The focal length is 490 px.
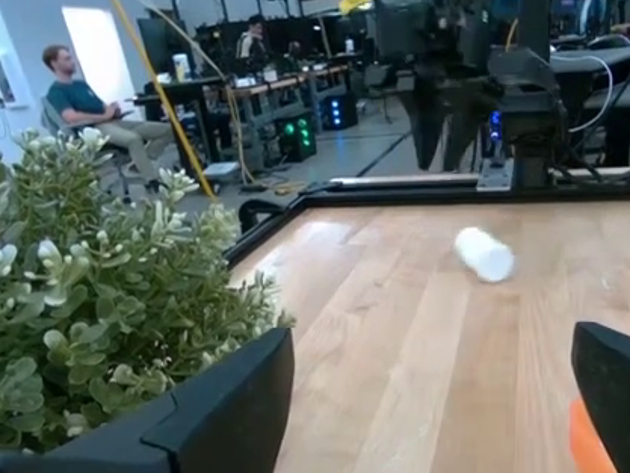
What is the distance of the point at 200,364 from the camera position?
19.6 centimetres

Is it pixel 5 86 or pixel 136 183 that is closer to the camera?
pixel 136 183

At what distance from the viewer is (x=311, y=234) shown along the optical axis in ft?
2.280

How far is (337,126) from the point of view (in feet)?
17.301

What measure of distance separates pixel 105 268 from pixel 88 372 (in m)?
0.038

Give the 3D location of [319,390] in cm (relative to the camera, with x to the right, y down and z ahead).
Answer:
(0.4, 11.8, 37.4)

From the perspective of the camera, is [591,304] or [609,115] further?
[609,115]

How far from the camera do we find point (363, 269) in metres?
0.563

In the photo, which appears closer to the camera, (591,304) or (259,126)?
(591,304)

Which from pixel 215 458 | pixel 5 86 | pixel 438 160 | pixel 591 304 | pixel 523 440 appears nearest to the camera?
pixel 215 458

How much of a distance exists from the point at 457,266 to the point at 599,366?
0.449 metres

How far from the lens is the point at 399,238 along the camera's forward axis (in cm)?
63.4

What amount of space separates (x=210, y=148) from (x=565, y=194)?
171.62 inches

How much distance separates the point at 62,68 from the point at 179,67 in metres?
0.903

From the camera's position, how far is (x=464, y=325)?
41.6 centimetres

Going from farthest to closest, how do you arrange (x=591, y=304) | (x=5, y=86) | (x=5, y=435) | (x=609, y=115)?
1. (x=5, y=86)
2. (x=609, y=115)
3. (x=591, y=304)
4. (x=5, y=435)

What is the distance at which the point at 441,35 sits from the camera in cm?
41.3

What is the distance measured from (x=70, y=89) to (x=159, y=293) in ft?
15.302

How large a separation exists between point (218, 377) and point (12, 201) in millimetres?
129

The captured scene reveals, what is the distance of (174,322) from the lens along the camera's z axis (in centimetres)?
20.4

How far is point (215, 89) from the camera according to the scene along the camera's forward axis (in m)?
4.597

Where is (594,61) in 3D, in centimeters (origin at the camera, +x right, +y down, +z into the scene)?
(62.9, -39.7, 103.4)

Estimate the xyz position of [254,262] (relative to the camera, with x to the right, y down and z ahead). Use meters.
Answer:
(-0.074, 0.033, 0.638)
